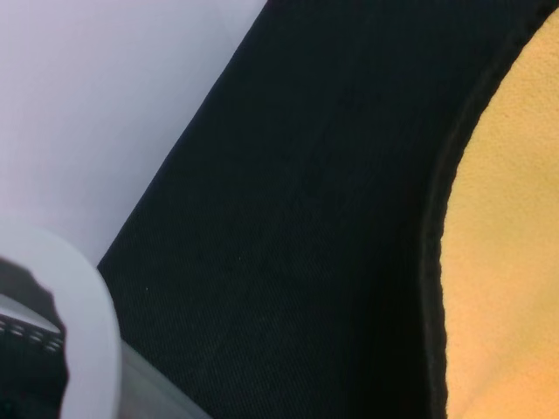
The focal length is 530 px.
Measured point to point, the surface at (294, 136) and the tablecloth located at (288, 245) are 9 centimeters apart.
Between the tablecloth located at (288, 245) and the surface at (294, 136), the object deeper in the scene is the surface at (294, 136).
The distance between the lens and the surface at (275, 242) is 34 centimeters.
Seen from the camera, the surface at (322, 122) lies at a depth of 39 centimeters.
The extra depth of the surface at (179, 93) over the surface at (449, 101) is 6 centimeters.
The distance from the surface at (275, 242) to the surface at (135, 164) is 13 centimeters.
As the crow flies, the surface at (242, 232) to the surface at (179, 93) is 14 centimeters.
